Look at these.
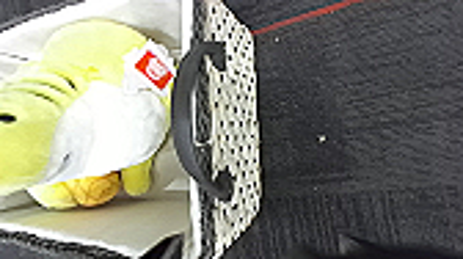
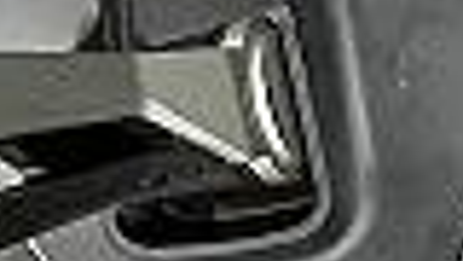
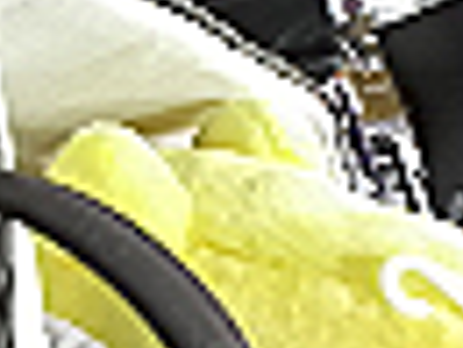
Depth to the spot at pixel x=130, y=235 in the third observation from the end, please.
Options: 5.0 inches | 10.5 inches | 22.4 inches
10.5 inches
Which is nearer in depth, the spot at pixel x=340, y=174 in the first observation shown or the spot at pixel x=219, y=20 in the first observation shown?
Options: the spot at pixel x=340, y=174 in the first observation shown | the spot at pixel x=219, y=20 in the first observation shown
the spot at pixel x=219, y=20 in the first observation shown
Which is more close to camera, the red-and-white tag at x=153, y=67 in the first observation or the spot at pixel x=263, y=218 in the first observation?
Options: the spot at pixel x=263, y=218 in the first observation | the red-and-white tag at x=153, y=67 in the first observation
the red-and-white tag at x=153, y=67 in the first observation
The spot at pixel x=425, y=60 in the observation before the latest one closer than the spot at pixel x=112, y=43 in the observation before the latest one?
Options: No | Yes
Yes
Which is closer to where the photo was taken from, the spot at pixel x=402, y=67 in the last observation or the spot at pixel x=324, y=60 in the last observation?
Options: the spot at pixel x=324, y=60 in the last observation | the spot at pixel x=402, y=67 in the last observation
the spot at pixel x=324, y=60 in the last observation
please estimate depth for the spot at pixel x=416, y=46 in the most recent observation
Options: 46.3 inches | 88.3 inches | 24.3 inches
88.3 inches
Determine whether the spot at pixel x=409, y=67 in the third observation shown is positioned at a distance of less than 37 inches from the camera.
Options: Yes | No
No
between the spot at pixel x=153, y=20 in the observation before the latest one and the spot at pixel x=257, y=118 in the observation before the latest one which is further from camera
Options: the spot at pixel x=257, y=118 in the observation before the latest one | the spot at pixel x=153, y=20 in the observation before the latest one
the spot at pixel x=153, y=20 in the observation before the latest one
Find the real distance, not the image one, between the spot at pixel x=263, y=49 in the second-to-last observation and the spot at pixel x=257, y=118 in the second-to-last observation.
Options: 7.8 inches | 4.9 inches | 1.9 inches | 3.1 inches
1.9 inches
